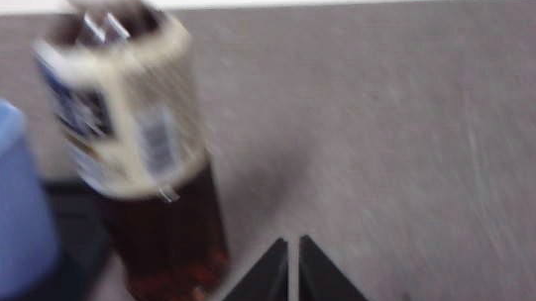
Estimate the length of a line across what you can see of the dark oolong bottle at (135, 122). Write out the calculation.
Real span ≈ 6.2 cm
Edge pixels: (68, 148), (197, 99)
Span in pixels = sqrt((197 - 68)^2 + (148 - 99)^2) = 138 px
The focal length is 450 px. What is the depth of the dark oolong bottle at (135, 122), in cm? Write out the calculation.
Distance from the camera = focal length * real span / span in pixels = 450 * 6.2 / 138 = 20.2 cm
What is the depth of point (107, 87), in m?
0.18
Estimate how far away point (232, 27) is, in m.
0.63
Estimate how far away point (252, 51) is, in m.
0.56
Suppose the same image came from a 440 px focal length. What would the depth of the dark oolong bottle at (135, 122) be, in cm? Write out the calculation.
Distance from the camera = focal length * real span / span in pixels = 440 * 6.2 / 138 = 19.8 cm
